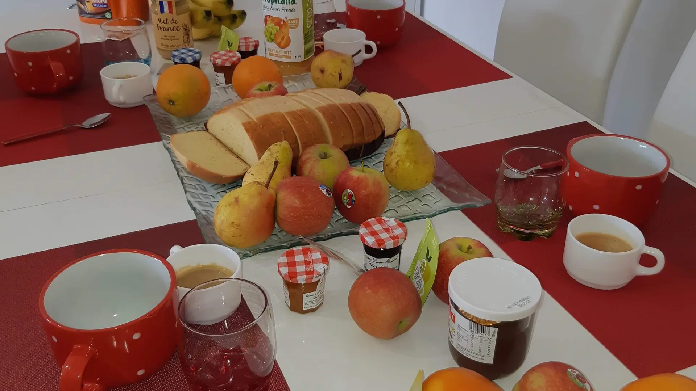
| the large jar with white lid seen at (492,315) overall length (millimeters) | 98 |
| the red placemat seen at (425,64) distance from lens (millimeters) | 1373 |
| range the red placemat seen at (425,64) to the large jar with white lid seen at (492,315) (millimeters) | 688 |
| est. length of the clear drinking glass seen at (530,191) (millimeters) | 97 |
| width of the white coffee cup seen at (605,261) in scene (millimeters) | 94 |
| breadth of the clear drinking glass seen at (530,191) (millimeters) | 68 |
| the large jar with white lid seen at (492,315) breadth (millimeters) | 70 |
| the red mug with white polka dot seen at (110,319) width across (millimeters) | 137 |
